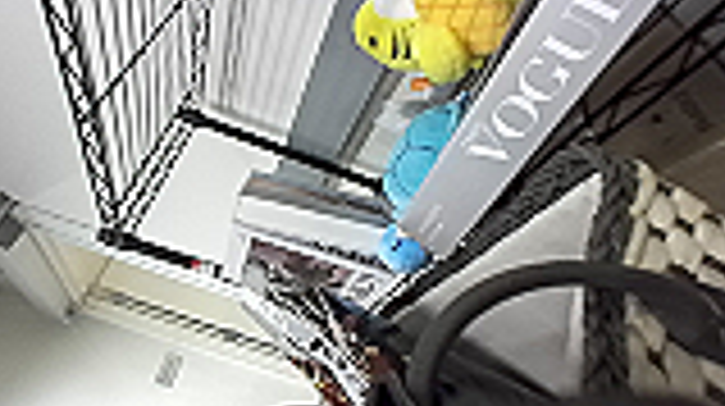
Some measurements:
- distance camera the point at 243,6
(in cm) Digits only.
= 71.1
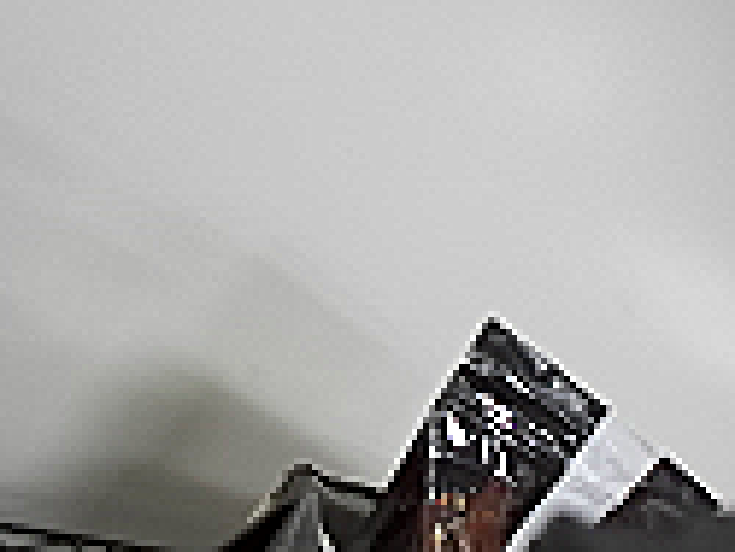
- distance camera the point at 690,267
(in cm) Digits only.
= 67.9
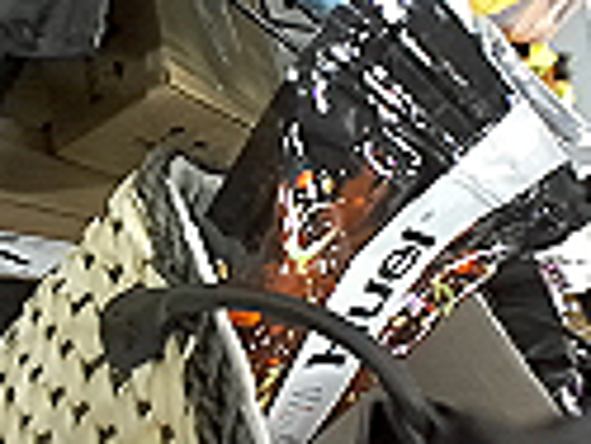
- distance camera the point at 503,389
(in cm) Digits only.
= 37.9
